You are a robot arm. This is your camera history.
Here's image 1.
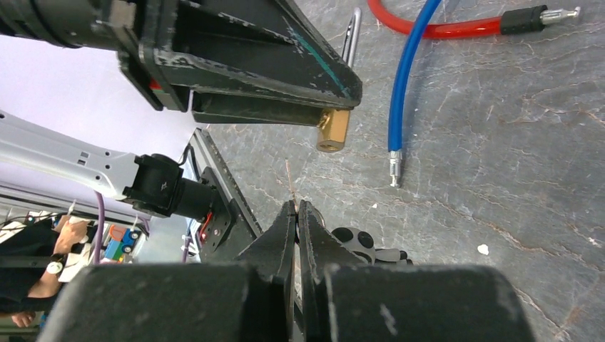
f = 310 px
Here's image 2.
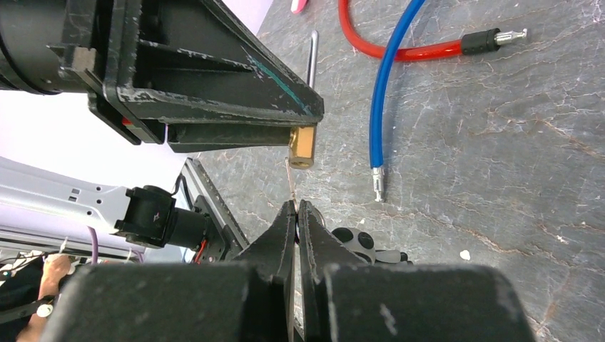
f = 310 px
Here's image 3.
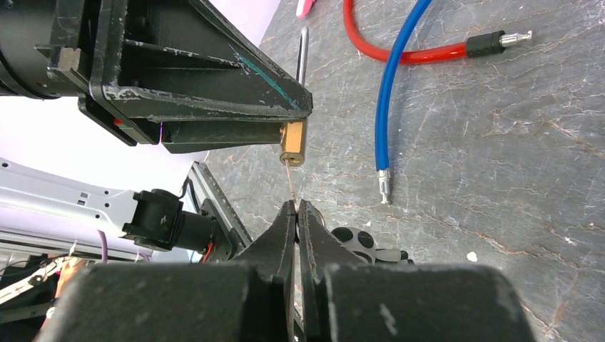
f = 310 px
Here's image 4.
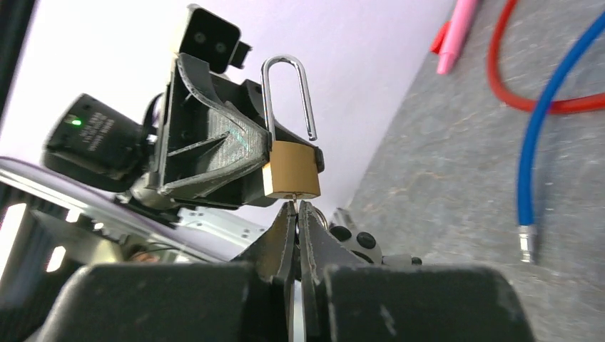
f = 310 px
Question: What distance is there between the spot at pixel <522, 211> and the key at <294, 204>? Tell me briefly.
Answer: ~24.1 centimetres

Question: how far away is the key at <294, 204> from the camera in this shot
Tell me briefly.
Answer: Maybe 13.7 centimetres.

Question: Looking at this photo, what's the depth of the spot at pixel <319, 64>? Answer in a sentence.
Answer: It's about 81.1 centimetres away.

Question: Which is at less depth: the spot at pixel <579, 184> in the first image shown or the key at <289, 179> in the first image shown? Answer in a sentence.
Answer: That would be the spot at pixel <579, 184> in the first image shown.

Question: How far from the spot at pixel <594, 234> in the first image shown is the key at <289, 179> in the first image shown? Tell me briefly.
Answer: Roughly 28.8 centimetres in a straight line.

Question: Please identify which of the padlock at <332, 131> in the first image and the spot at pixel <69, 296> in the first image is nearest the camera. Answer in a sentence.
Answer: The nearer one is the spot at pixel <69, 296> in the first image.

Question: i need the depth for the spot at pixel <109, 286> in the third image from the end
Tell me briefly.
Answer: Around 3.3 centimetres.

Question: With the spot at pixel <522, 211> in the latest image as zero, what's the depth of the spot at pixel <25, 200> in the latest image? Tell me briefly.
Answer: 235.7 centimetres behind.

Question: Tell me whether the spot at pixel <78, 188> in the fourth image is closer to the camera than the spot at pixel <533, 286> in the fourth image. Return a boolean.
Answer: false

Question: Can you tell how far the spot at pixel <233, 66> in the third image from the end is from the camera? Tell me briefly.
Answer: About 13.5 centimetres.

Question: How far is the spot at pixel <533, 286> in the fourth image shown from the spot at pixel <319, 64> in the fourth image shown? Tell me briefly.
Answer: Best guess: 69.1 centimetres.

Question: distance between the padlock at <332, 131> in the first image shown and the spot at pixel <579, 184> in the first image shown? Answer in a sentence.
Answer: I'd say 15.5 centimetres.

